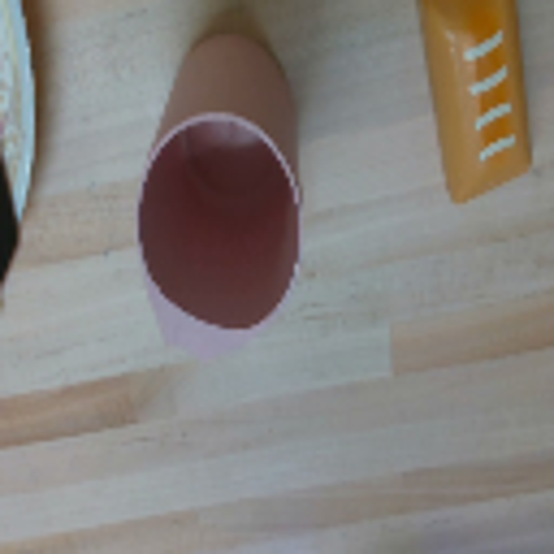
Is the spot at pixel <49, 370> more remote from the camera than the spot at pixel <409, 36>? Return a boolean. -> True
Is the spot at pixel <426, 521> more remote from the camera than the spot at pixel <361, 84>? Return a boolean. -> True
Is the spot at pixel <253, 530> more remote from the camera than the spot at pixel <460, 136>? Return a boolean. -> True
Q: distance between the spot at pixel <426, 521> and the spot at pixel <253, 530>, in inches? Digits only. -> 5.5
